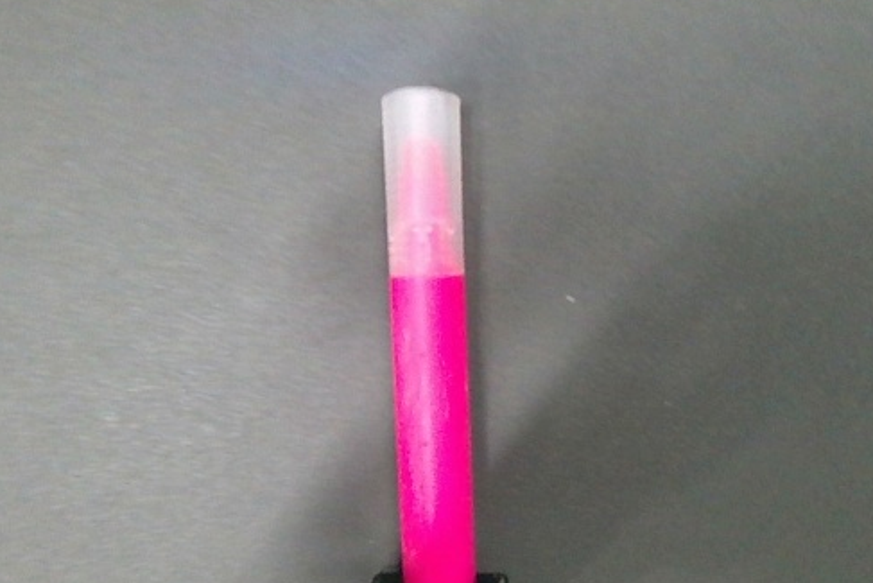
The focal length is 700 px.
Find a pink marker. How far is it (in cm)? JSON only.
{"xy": [422, 115], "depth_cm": 13.2}
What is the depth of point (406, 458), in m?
0.142
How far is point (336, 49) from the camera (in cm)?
14.2
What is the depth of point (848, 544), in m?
0.170
